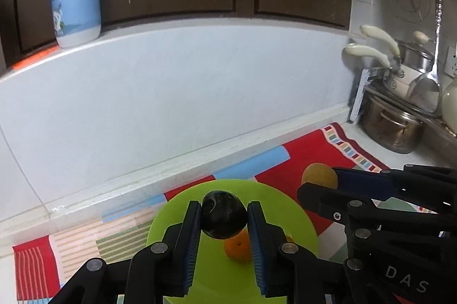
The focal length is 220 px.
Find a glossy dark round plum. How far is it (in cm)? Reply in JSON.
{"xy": [223, 219], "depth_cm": 10.7}
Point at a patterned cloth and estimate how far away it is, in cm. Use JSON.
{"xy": [117, 235], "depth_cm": 26.7}
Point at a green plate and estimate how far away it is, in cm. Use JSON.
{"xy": [223, 296], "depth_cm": 20.8}
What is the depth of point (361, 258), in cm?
6.6
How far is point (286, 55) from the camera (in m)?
0.33
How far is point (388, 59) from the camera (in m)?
0.41
